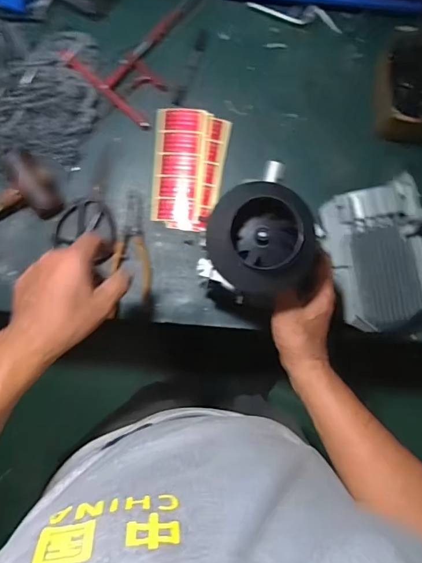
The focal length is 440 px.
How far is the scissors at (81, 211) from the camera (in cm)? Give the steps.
Edges: (110, 142), (65, 246)
Real span across the line of sight ≈ 18.5 cm
Apparent span = √((110 − 65)² + (246 − 142)²) = 113 px
Depth = focal length × real span / apparent span = 440 × 18.5 / 113 = 72.0 cm
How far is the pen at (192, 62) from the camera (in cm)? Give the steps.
Edges: (207, 29), (175, 106)
Real span across the line of sight ≈ 14.1 cm
Apparent span = √((207 − 175)² + (106 − 29)²) = 83 px
Depth = focal length × real span / apparent span = 440 × 14.1 / 83 = 74.7 cm
